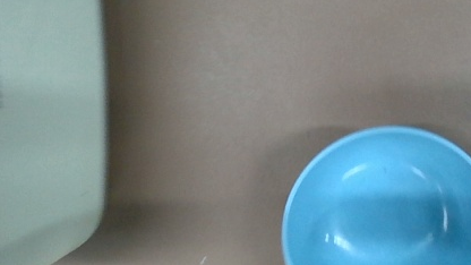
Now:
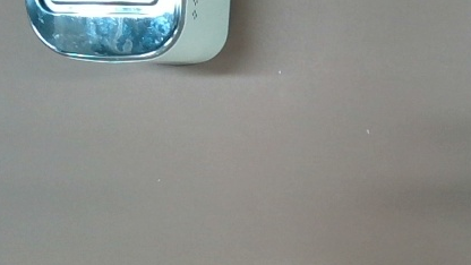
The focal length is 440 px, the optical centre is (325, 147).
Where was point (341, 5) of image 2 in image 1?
[310, 149]
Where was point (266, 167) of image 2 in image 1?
out of view
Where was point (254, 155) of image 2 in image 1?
out of view
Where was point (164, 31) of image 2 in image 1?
out of view
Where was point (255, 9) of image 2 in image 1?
[156, 156]
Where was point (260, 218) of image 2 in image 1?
out of view
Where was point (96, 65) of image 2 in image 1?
out of view
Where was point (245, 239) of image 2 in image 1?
out of view
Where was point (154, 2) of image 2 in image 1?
out of view
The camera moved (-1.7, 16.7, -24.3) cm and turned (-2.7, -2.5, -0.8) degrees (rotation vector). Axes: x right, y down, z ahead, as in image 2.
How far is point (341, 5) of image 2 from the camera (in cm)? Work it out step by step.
Match in image 1: (310, 149)
Lens distortion: small
Corrected for the turn = (310, 149) rotated by (2.7, 2.5, 0.8) degrees = (329, 128)
Disparity in y = 128 - 5 = 123 px
Pixels from centre = 128 - 147 = -19 px
Depth = (focal length × move down - pixels from centre × move ahead) / disparity = (440 × 16.7 - (-19) × (-24.3)) / 123 = (7348 - 461.7) / 123 = 6886.3 / 123 = 56.0 cm
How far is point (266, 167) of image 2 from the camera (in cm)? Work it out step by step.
Match in image 1: out of view, so can't triangulate
Depth ≈ 59.6 cm
